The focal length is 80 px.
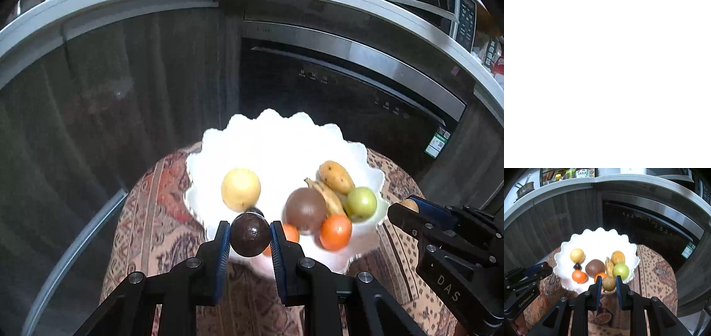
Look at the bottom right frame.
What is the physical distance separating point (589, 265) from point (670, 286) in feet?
0.991

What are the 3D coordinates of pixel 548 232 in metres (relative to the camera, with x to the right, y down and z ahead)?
(-0.331, -0.133, 0.336)

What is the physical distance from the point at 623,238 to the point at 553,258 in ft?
1.080

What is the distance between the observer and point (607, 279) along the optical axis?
0.372 feet

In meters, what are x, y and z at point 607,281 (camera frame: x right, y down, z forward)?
(-0.002, 0.036, 0.112)

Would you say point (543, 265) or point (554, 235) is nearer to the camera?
point (543, 265)

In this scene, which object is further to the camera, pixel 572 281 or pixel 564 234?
pixel 564 234

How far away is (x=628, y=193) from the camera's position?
298 mm

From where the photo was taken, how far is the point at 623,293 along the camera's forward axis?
3.10 inches

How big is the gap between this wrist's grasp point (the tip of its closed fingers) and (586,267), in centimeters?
12.4

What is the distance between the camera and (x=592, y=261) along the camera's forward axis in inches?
9.43

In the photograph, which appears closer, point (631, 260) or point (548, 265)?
point (548, 265)

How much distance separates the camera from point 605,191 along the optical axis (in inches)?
14.54

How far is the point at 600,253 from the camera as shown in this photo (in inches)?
12.81

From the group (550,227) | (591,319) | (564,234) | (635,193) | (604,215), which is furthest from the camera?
(604,215)

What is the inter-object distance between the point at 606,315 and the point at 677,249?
0.405m

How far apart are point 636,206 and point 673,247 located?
0.880 feet

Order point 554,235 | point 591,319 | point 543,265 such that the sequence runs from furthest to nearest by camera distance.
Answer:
point 554,235 → point 591,319 → point 543,265

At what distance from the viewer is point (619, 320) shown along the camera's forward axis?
6.68 inches

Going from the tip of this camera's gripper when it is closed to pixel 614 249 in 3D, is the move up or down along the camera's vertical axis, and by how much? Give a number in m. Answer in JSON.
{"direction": "up", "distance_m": 0.068}

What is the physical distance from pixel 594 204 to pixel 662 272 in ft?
1.825

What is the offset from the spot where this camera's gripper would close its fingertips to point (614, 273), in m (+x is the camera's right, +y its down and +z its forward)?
(0.015, 0.009, 0.085)

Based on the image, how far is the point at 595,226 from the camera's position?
0.585 m

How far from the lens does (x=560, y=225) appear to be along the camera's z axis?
37.1 cm

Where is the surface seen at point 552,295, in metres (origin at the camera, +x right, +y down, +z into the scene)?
(-0.195, 0.136, 0.203)

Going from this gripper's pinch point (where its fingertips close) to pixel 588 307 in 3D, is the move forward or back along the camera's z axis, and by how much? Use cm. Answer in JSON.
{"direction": "back", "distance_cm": 6.7}

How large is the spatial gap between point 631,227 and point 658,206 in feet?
0.675
